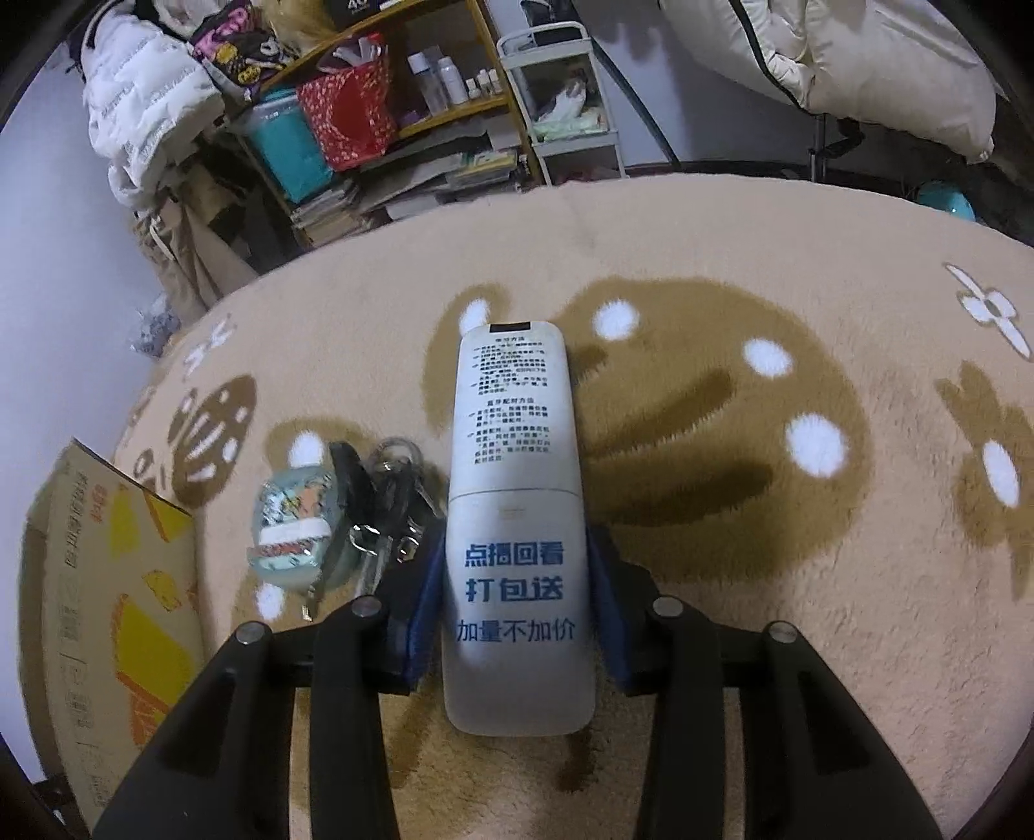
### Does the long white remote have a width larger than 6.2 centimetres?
No.

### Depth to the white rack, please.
I'd say 65.8 centimetres.

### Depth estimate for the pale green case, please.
I'd say 14.7 centimetres.

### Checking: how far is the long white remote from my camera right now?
About 11.1 centimetres.

